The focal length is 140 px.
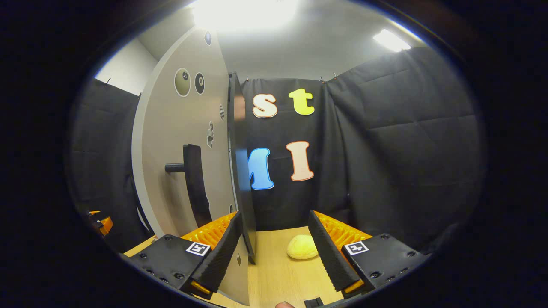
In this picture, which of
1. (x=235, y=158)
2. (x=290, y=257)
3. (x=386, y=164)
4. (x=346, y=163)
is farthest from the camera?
(x=346, y=163)

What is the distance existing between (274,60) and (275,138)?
0.95 m

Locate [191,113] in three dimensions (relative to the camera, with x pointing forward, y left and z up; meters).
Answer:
(0.188, 0.140, 0.083)

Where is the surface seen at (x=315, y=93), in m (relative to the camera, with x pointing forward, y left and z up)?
(1.014, -0.350, 0.624)

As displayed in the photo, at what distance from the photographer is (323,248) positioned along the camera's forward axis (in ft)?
0.27

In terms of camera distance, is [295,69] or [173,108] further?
[295,69]

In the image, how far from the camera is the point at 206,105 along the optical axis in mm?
249

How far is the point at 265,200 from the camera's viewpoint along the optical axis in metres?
0.87

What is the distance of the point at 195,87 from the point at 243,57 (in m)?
1.33

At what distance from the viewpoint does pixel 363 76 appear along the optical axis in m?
0.67

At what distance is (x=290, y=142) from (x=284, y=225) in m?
0.68

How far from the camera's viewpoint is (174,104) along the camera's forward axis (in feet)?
0.45

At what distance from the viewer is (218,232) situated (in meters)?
0.10

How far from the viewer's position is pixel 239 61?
1.02m

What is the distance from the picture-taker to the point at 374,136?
688mm

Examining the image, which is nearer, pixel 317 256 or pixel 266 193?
pixel 317 256

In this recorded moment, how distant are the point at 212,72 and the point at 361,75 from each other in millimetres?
1007

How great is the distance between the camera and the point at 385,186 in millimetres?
617

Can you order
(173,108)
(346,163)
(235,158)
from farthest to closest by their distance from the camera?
(346,163), (235,158), (173,108)

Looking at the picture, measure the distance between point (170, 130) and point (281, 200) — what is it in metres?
0.85

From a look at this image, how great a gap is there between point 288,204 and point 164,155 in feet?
2.88

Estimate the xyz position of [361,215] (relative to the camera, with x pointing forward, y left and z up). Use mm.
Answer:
(726, -604, -456)

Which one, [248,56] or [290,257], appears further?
[248,56]
